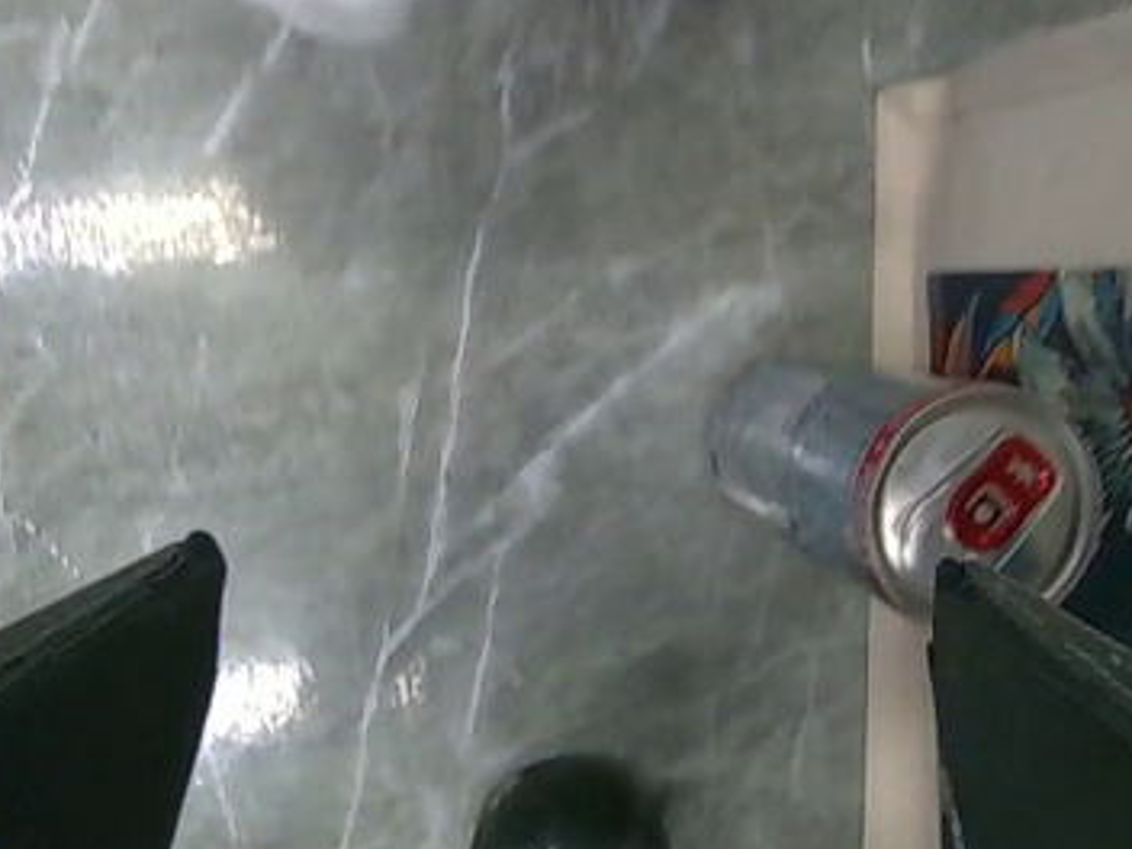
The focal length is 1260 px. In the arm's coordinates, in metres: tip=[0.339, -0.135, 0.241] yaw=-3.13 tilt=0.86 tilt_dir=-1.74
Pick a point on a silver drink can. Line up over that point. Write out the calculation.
Silver drink can: at (895, 474)
Spot straight below the gripper: (452, 462)
Error right in the picture ≈ 0.080 m
Error up in the picture ≈ 0.006 m
Picture right, in the arm's axes = (cos(yaw), sin(yaw)) = (cos(-3.13), sin(-3.13)) = (-1.000, -0.012)
Picture up, in the arm's axes = (-sin(yaw), cos(yaw)) = (0.012, -1.000)
Move = error right × picture right + error up × picture up = 0.080 × (-1.000, -0.012) + 0.006 × (0.012, -1.000) = (-0.080, -0.007) m
New position = tip + move = (0.339, -0.135) + (-0.080, -0.007) = (0.259, -0.142) m
Distance to move = √((-0.080)² + (-0.007)²) = 0.080 m
Lined up before moving (within 0.02 m)? 0.080 ≥ 0.02, so no
